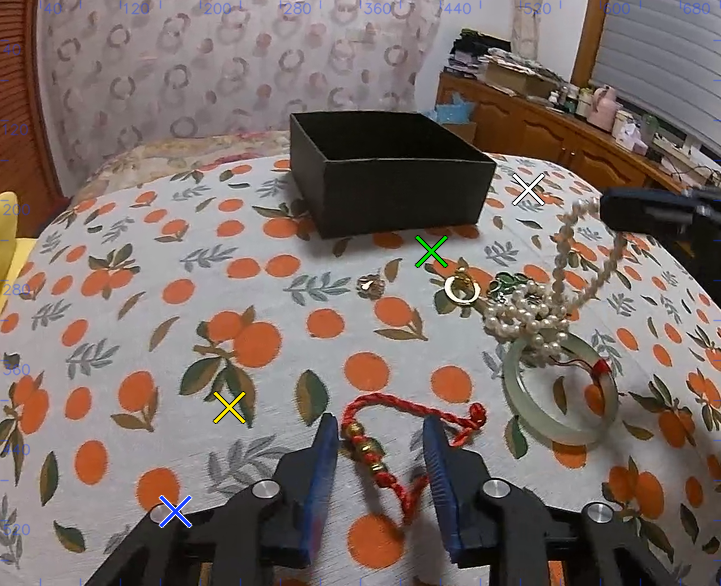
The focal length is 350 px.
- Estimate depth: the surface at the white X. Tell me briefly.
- 352 mm from the camera.
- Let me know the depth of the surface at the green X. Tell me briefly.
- The depth is 233 mm.
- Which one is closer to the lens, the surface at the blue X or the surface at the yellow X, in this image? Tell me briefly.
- The surface at the blue X sits closer.
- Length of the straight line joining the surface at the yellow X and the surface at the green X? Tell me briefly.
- Somewhere around 161 mm.
